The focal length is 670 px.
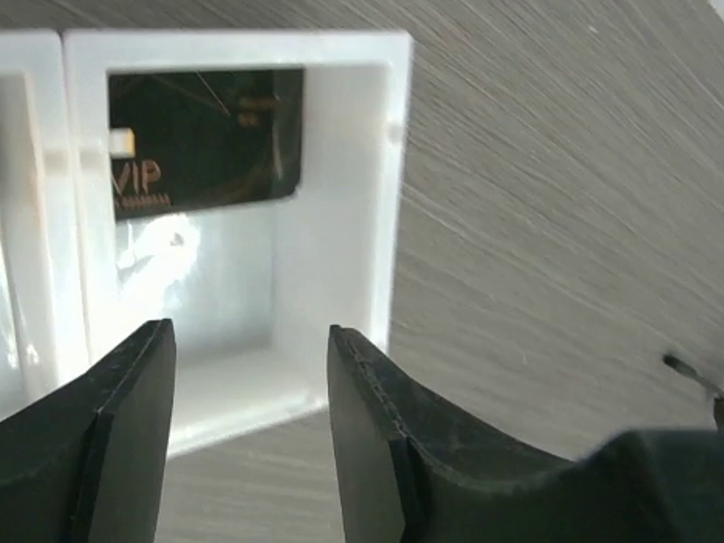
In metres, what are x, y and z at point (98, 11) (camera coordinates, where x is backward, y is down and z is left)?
(-0.239, -0.099, 0.100)

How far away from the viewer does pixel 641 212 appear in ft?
1.65

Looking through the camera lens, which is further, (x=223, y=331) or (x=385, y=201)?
(x=223, y=331)

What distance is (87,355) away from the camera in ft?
0.66

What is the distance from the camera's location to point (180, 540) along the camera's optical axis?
35.2cm

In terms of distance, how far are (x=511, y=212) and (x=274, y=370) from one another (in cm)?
18.5

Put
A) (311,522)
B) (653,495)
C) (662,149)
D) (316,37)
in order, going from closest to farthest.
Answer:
(653,495), (316,37), (311,522), (662,149)

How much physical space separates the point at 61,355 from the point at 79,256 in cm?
3.3

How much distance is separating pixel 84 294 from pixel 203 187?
0.07 metres

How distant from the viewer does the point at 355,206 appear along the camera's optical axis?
26.4 centimetres

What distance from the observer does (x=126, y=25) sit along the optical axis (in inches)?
9.74

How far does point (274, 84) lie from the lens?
0.830ft

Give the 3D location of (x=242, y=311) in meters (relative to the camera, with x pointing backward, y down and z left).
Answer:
(-0.322, 0.020, 0.059)

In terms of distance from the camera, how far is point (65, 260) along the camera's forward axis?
0.19 m

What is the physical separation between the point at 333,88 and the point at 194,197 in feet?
0.22

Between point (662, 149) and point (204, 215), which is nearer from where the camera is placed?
point (204, 215)

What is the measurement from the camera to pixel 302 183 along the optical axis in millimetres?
287
